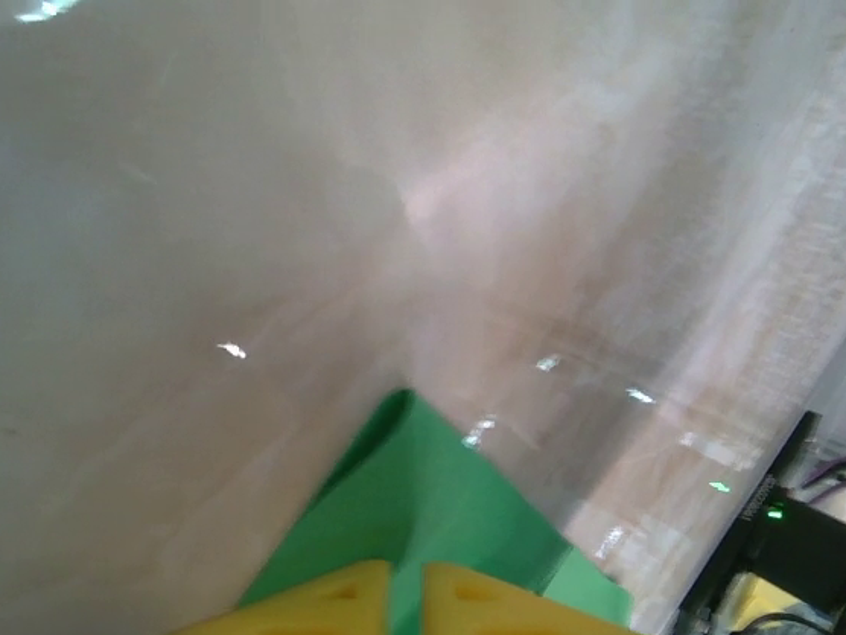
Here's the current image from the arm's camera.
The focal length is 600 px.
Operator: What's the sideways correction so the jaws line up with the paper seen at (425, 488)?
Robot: Probably 0.3 centimetres right.
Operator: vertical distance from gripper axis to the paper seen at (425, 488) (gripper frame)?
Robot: You need 1.6 centimetres up.
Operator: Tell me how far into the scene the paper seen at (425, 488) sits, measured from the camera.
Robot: It's about 9.1 centimetres away.
